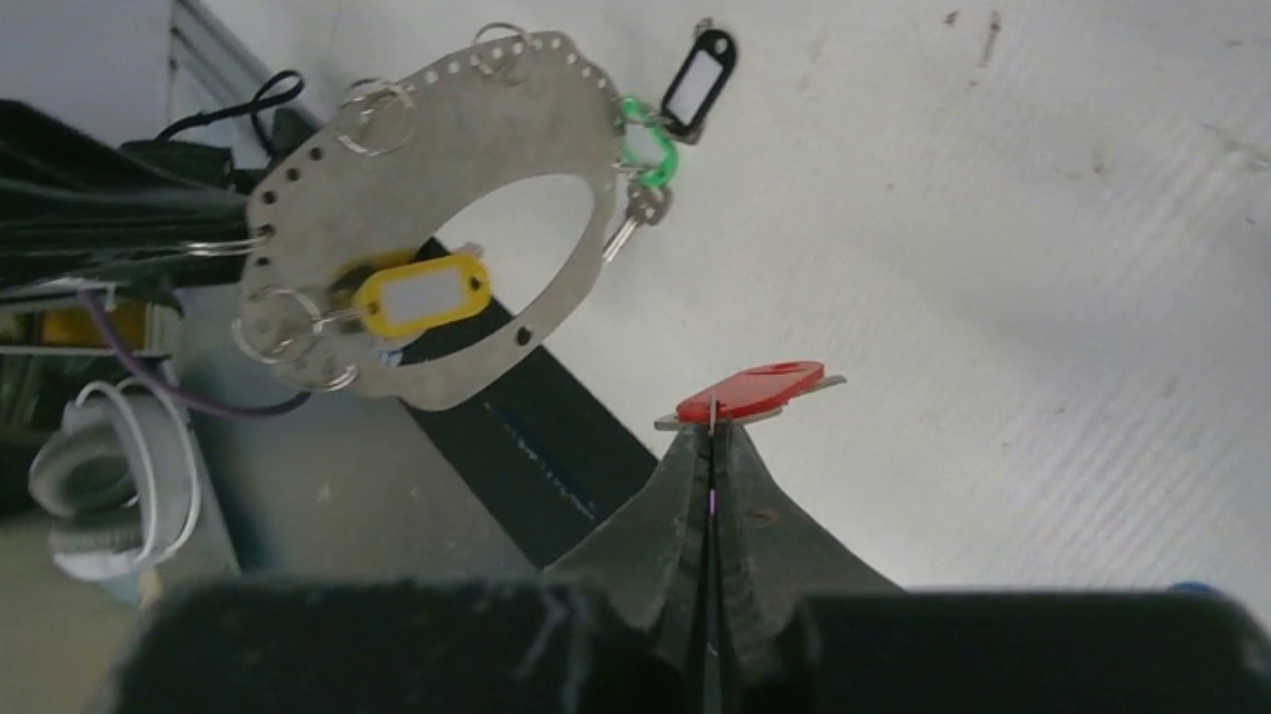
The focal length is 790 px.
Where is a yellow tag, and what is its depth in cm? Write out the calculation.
Pixel: (420, 294)
Opposite edges: (362, 320), (487, 268)
Apparent size = sqrt((487 - 362)**2 + (320 - 268)**2) = 135 px
Real size ~ 4.4 cm
Depth = focal length * real size / apparent size = 790 * 4.4 / 135 = 25.7 cm
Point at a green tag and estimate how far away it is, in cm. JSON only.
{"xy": [647, 154], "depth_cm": 35.7}
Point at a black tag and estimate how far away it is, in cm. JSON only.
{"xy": [696, 77], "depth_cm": 33.7}
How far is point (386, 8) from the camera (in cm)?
47.3
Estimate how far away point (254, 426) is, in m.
0.699
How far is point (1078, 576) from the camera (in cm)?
27.2
